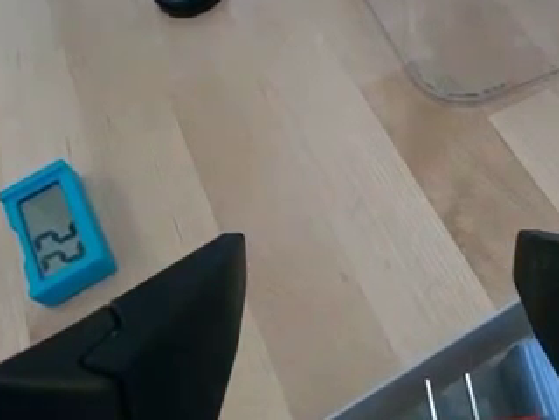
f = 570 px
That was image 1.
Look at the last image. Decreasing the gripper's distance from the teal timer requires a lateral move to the left.
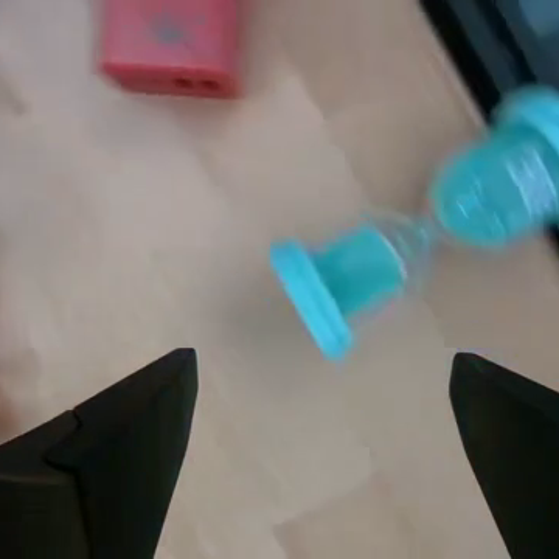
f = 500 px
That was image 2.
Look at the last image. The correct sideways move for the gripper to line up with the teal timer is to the right.
